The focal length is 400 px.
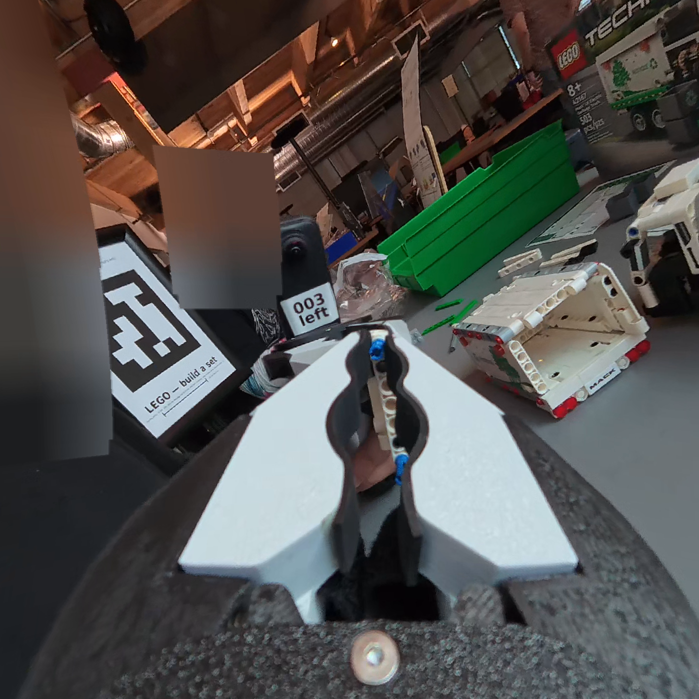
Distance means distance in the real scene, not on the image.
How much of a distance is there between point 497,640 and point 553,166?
2.196ft

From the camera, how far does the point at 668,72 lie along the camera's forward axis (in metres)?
0.417

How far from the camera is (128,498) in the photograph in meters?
0.266

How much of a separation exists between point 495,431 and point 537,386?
0.170 metres

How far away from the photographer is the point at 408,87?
1.296m

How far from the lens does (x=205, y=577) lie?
62 millimetres

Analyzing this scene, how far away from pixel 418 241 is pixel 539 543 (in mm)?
547

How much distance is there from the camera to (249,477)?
0.079 metres

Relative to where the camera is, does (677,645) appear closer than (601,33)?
Yes

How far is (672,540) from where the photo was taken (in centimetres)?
14.1

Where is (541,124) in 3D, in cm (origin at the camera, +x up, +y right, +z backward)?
(178.7, 156.4, -327.5)

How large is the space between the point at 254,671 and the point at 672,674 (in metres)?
0.053

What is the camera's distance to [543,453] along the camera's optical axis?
8.0 centimetres

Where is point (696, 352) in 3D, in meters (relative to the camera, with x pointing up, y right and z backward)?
(-0.003, 0.193, -0.208)

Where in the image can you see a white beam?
[385,403]

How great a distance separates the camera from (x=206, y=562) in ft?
0.210
